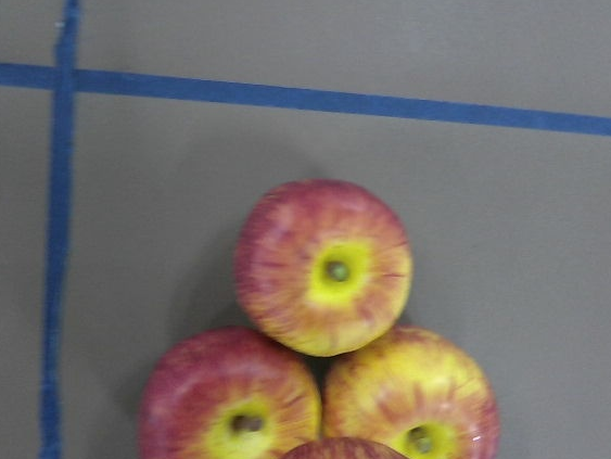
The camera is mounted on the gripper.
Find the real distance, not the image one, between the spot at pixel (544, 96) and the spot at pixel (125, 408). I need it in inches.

My estimate is 9.7 inches.

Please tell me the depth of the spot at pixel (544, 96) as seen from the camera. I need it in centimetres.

Depth: 25.1 centimetres.

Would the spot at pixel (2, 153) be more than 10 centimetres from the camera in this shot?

Yes

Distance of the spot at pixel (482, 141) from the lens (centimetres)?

Its depth is about 24.6 centimetres.

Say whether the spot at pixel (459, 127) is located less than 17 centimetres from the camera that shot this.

No

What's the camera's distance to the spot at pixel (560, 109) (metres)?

I'd estimate 0.253 metres.

